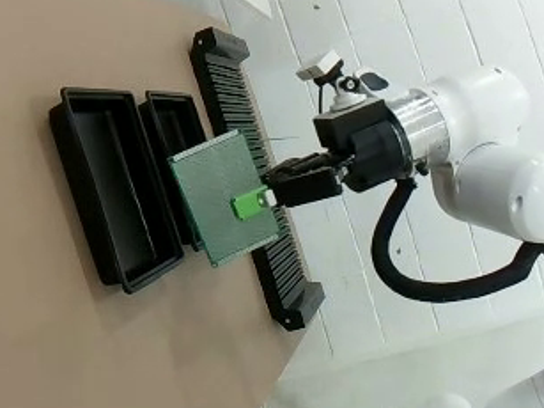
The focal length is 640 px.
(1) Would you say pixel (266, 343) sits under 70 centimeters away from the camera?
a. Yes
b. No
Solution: b
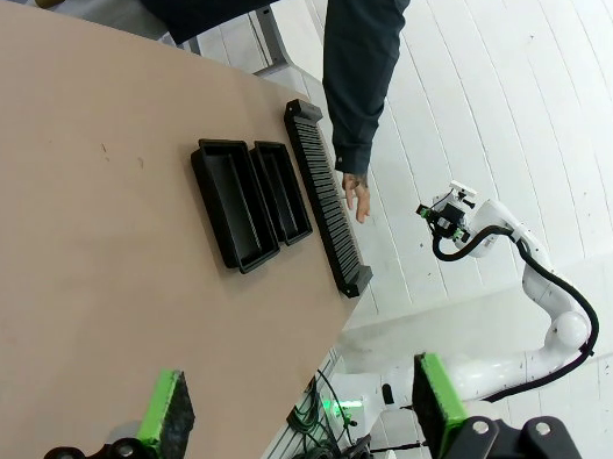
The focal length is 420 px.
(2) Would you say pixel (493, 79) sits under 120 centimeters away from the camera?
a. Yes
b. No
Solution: b
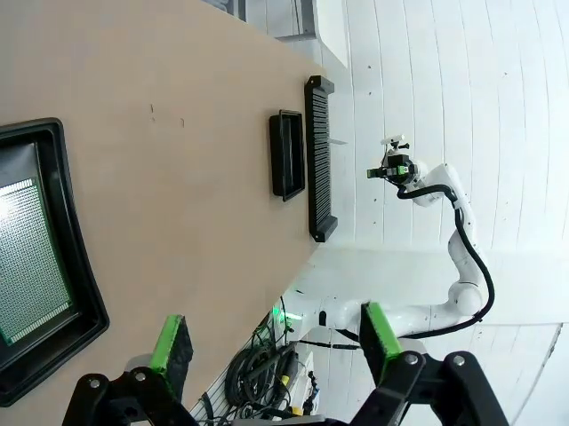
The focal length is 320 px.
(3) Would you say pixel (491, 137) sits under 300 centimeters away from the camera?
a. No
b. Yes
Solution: b
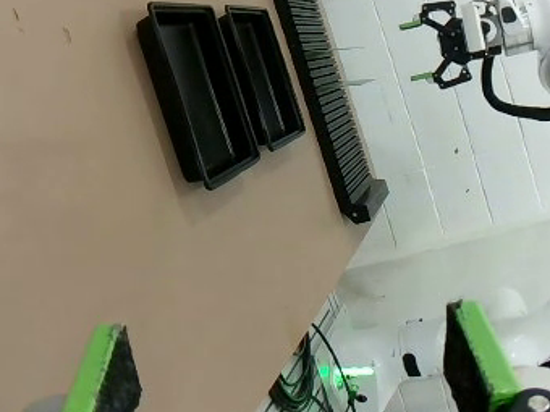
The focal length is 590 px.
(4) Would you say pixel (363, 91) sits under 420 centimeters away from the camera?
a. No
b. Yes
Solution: b
